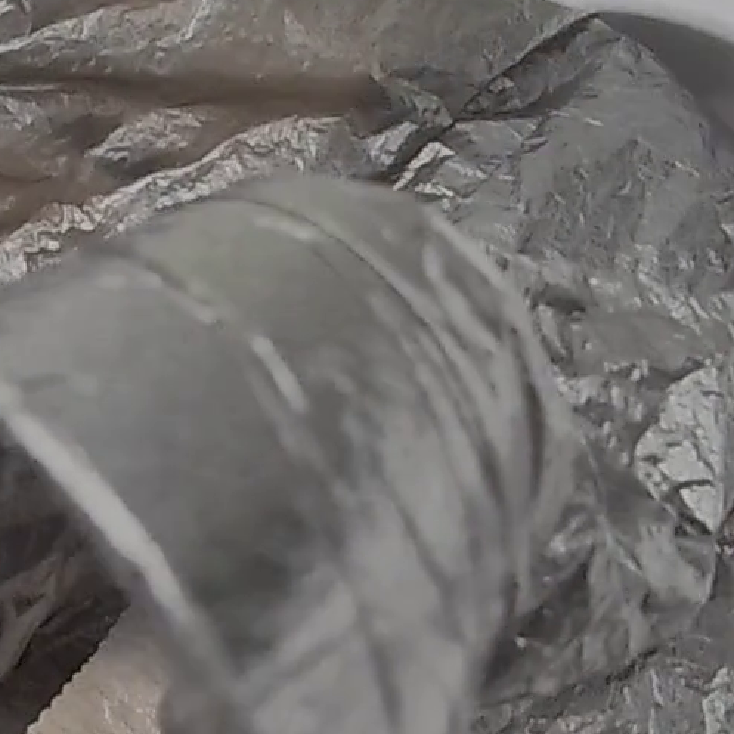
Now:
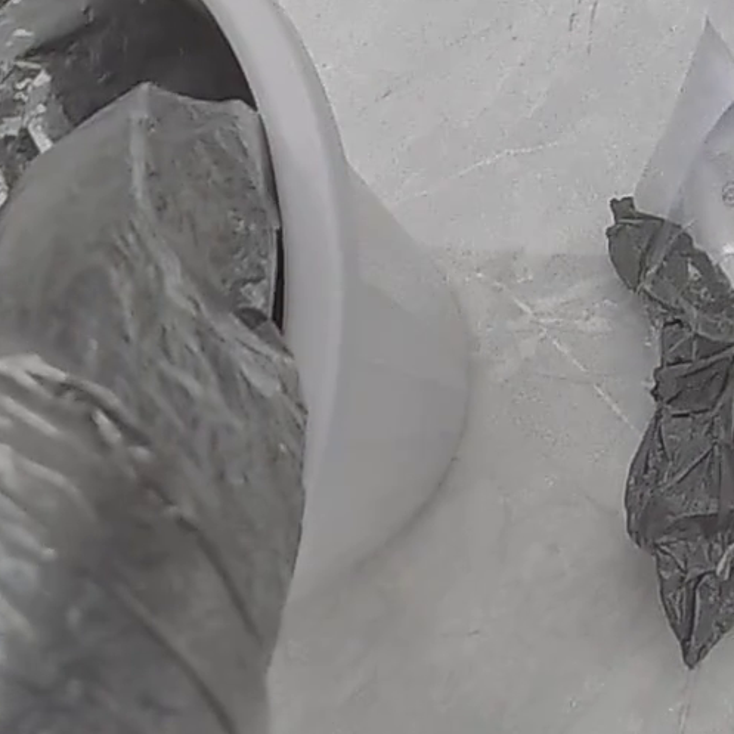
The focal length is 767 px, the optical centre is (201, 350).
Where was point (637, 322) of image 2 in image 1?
out of view
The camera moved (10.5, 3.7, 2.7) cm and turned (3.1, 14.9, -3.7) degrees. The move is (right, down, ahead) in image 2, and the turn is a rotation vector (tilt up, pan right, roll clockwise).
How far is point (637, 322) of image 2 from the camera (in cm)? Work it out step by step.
Match in image 1: out of view, so can't triangulate
Depth ≈ 30.0 cm
